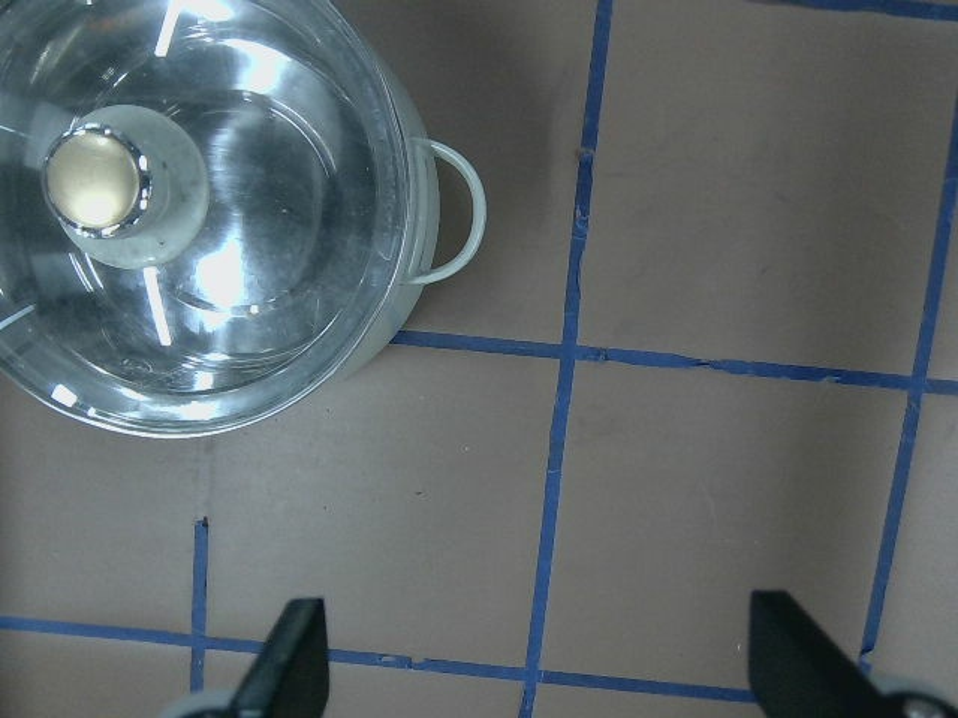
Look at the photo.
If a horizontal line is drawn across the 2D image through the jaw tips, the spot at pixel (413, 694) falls below it.
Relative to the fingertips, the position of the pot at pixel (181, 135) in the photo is higher.
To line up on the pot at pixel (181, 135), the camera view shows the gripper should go up.
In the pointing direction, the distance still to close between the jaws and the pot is 0.157 meters.
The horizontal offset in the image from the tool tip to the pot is 0.142 meters to the left.
